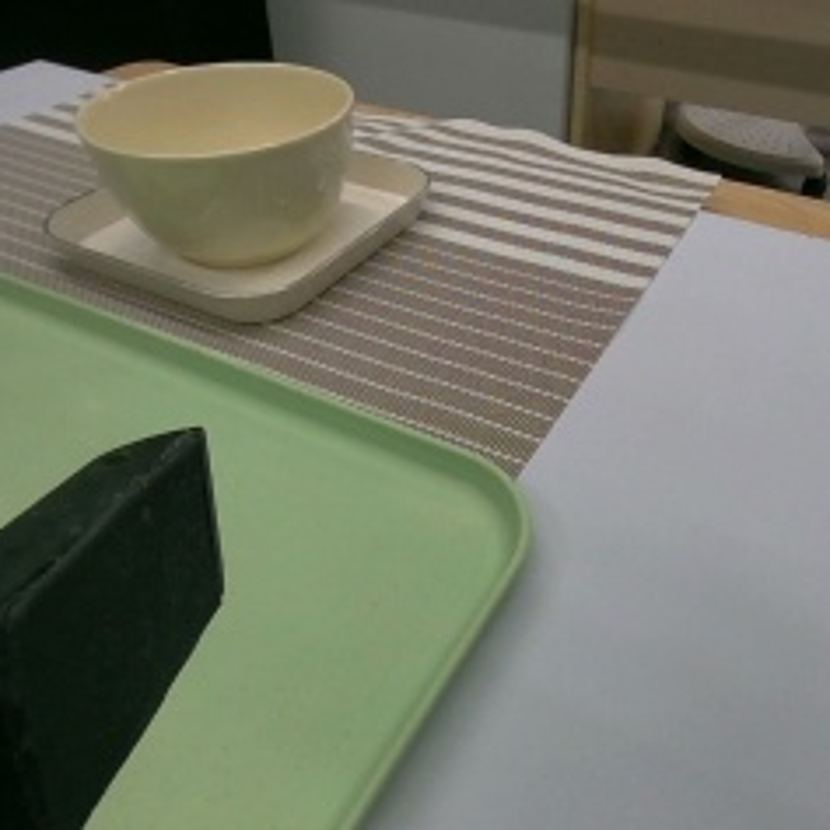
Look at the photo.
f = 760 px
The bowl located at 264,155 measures 100 millimetres across.
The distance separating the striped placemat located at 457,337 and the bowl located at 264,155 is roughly 106 millimetres.
